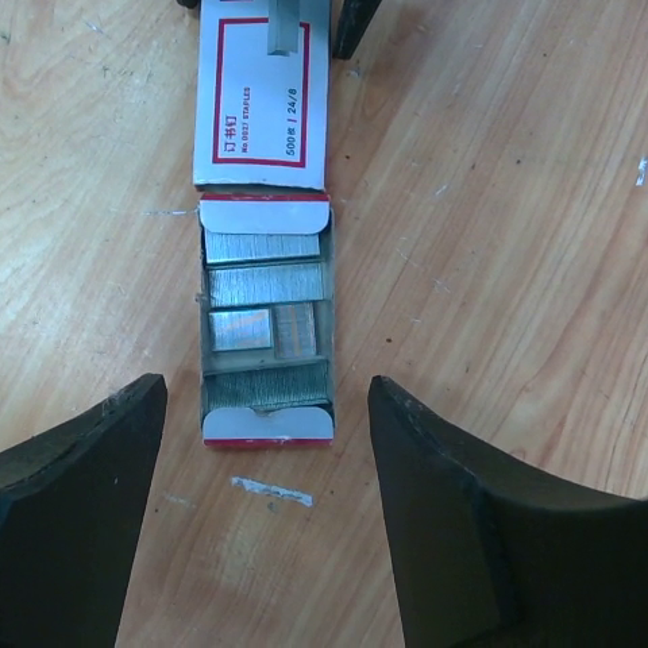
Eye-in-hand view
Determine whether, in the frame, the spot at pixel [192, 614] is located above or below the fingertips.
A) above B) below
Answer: B
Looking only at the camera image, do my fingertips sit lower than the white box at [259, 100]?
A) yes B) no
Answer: A
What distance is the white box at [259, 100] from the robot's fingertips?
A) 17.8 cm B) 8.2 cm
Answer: B
